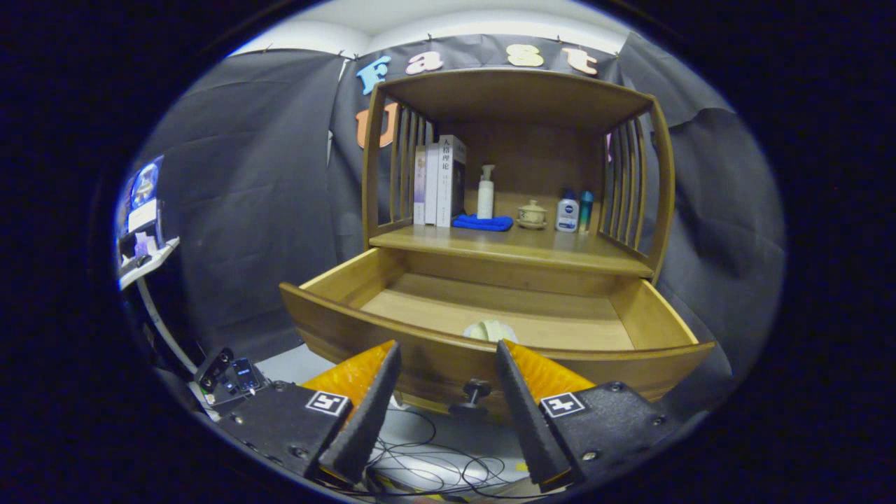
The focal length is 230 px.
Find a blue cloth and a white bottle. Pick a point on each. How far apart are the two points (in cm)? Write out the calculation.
Blue cloth: pixel (490, 225), depth ≈ 54.2 cm
White bottle: pixel (486, 186), depth ≈ 60.6 cm
Offset across the image ≈ 13.9 cm
Depth offset = 60.6 − 54.2 = 6.4 cm
Total distance = √(offset across the image² + depth offset²) = √(13.9² + 6.4²) = 15.3 cm
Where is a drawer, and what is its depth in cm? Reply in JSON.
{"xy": [592, 319], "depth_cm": 34.0}
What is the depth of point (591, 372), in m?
0.12
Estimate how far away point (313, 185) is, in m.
0.94
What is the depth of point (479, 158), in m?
0.62
